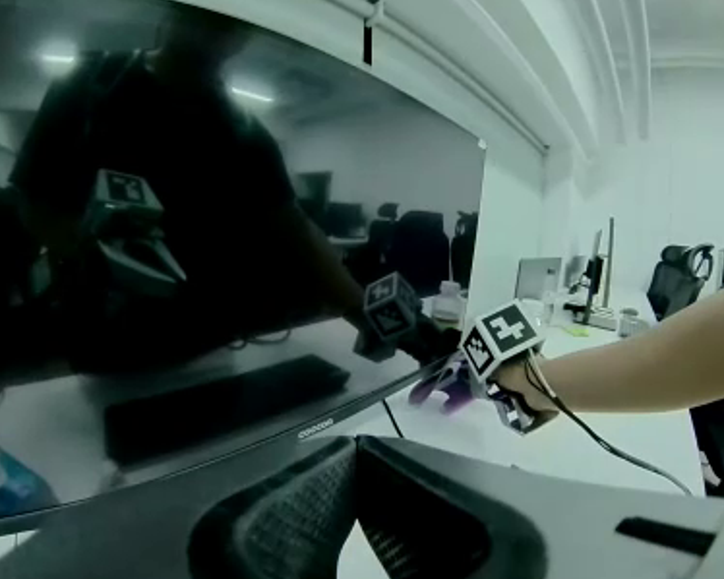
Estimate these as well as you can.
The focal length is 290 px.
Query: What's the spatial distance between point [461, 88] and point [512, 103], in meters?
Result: 0.413 meters
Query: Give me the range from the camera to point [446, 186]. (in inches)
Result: 14.9 inches
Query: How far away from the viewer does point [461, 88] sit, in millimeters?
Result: 1091 millimeters
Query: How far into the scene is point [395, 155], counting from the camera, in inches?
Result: 11.9 inches
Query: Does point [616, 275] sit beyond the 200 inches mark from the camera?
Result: no
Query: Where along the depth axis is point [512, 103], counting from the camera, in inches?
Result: 50.7 inches
